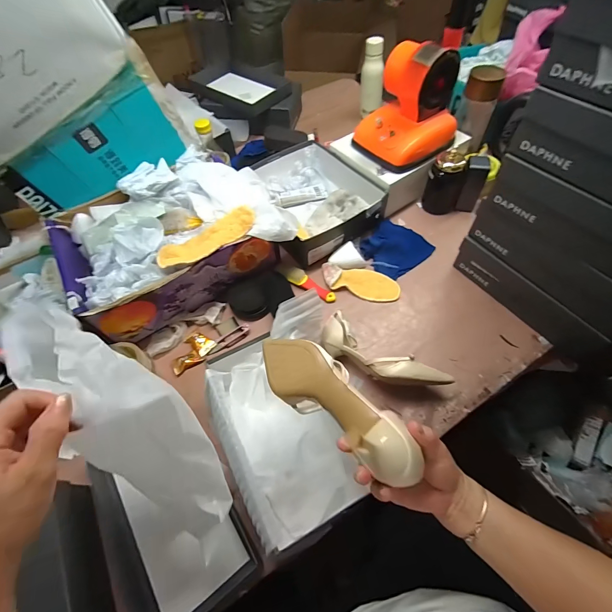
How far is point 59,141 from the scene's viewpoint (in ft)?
2.020

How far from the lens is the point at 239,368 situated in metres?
0.584

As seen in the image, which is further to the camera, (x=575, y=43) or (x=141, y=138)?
(x=141, y=138)

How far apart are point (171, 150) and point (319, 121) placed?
682mm

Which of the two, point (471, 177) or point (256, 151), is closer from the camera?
point (471, 177)

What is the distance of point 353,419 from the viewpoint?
0.339 metres

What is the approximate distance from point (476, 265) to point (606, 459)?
59.7 centimetres

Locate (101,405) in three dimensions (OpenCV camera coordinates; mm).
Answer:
(-185, 89, 293)

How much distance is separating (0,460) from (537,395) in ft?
3.499

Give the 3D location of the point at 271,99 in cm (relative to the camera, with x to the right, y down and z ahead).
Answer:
(-10.6, -64.3, 97.7)

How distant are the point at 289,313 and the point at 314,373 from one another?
215 mm

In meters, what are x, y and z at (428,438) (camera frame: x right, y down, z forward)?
(0.124, 0.132, 0.327)

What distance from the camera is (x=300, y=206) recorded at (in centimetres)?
89.1

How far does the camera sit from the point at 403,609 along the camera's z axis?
0.385 m

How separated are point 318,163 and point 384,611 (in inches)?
36.50

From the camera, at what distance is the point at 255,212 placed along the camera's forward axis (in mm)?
645

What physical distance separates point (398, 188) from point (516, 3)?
647mm

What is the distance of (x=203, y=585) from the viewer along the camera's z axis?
1.529ft

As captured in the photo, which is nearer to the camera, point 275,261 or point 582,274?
point 582,274

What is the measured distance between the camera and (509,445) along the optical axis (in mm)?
789

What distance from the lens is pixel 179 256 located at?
61.4cm

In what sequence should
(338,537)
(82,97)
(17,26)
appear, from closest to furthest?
(17,26)
(82,97)
(338,537)

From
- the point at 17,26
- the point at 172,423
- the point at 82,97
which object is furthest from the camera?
the point at 82,97
